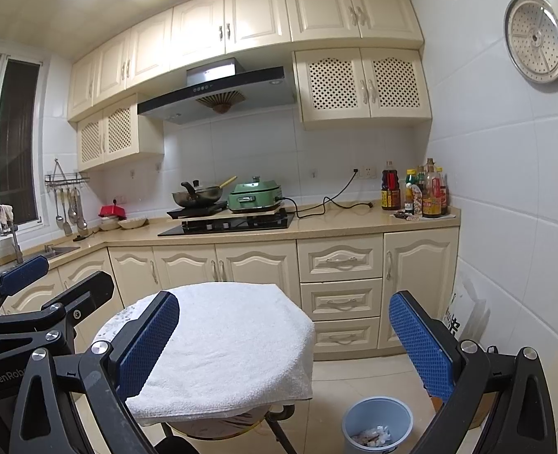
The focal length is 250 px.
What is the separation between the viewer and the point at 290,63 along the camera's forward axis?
4.606ft

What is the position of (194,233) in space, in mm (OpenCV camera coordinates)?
(-449, 37, 1311)

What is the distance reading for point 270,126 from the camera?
1651 millimetres

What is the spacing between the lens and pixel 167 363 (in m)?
0.444

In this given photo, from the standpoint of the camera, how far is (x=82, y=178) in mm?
1706

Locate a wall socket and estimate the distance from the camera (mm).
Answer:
(365,171), 1615 mm

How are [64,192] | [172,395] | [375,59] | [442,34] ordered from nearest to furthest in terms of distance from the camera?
1. [172,395]
2. [442,34]
3. [375,59]
4. [64,192]

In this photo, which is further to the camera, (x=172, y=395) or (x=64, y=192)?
(x=64, y=192)

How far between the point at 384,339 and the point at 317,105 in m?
1.342

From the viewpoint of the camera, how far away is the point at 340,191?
5.472 ft

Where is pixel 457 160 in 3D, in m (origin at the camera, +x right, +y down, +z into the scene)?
(0.863, -0.316, 0.979)

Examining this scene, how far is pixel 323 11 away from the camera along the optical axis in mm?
1067

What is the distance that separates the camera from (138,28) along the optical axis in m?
1.224

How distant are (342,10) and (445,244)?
1418 millimetres

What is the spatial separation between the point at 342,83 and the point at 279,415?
1.518m

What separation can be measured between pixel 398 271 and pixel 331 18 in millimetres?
1434

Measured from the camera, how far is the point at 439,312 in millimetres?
1133

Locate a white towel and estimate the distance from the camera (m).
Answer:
(229,344), 0.508 m

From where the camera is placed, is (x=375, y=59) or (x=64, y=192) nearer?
(x=375, y=59)
